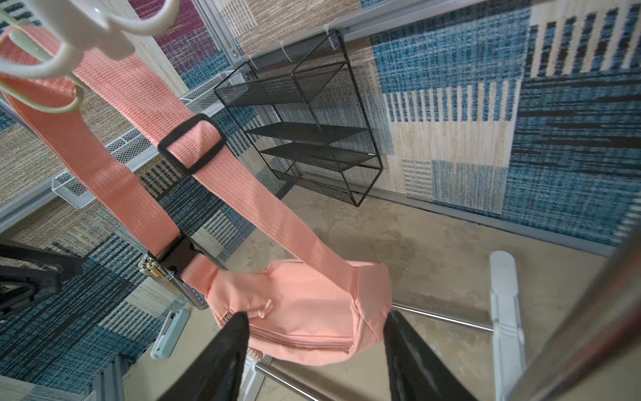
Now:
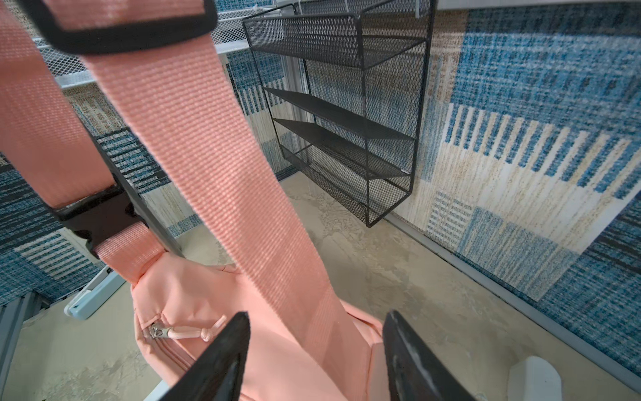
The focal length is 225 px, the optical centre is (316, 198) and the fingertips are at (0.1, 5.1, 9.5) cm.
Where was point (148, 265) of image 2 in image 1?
[211, 280]
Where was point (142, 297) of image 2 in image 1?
[214, 300]
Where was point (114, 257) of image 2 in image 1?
[191, 279]
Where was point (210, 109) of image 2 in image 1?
[233, 173]
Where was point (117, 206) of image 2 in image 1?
[185, 246]
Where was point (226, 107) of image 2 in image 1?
[237, 168]
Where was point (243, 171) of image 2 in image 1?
[253, 196]
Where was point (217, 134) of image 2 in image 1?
[239, 182]
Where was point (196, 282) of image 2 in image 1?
[245, 283]
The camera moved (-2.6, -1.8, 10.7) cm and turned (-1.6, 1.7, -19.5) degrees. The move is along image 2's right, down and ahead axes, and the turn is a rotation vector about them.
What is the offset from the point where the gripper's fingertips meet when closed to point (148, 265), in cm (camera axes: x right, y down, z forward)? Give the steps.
Match in image 1: (211, 280)
Lens distortion: small, but non-square pixels can throw off triangulation
Depth ≈ 22.1 cm
Right of the camera ≈ -16.5 cm
Down from the camera ≈ 6.1 cm
Offset = (right, down, depth) − fingertips = (-16.5, 6.1, 22.1) − (0.1, 5.1, 9.5) = (-16.6, 1.0, 12.6) cm
Between the fingers? no
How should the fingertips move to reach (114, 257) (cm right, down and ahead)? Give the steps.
Match in image 1: (191, 279)
Lens distortion: small, but non-square pixels can throw off triangulation
Depth ≈ 19.2 cm
Right of the camera ≈ -17.3 cm
Down from the camera ≈ 4.7 cm
Offset = (right, down, depth) − fingertips = (-17.3, 4.7, 19.2) − (0.1, 5.1, 9.5) = (-17.4, -0.4, 9.7) cm
Between the fingers? no
